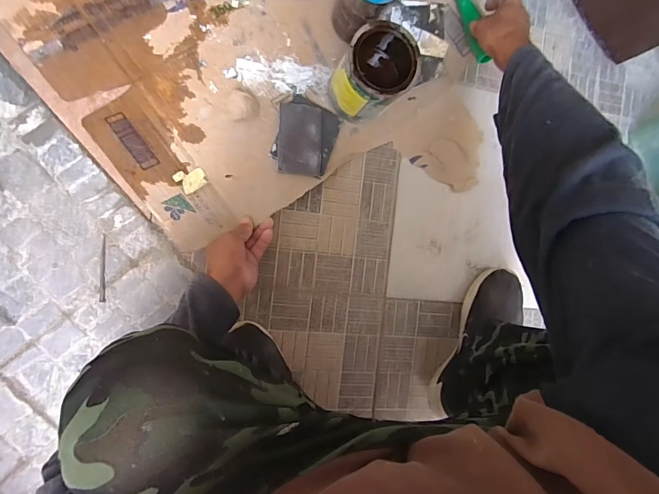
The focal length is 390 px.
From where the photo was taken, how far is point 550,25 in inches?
30.00

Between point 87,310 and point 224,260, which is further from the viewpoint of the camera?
point 87,310

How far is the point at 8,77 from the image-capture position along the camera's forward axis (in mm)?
556

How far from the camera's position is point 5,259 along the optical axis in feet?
1.849

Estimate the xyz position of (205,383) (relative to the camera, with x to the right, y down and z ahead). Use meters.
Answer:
(-0.082, 0.090, 0.256)

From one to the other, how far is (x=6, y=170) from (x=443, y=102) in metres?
0.693

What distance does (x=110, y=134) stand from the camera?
56.0 cm

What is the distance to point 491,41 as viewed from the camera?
0.525 m

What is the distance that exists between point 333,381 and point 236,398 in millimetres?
443

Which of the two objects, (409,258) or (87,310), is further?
(409,258)

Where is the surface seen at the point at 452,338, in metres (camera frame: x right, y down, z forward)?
(0.234, 0.175, 0.736)

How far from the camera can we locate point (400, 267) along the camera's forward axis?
708 millimetres

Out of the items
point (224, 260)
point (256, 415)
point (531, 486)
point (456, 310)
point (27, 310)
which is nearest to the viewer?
point (531, 486)

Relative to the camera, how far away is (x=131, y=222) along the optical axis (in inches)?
23.45

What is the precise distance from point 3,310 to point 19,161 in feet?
0.724

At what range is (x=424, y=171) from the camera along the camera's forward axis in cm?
70.5

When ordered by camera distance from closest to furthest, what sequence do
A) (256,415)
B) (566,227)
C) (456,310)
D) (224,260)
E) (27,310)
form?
(256,415) → (566,227) → (224,260) → (27,310) → (456,310)

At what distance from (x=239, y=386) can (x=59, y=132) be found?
0.521m

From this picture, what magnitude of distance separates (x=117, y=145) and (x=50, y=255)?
19.4 centimetres

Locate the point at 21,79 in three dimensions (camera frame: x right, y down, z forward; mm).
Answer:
(-450, -244, 560)

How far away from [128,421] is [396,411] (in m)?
0.602

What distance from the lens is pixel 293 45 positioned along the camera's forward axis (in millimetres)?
641
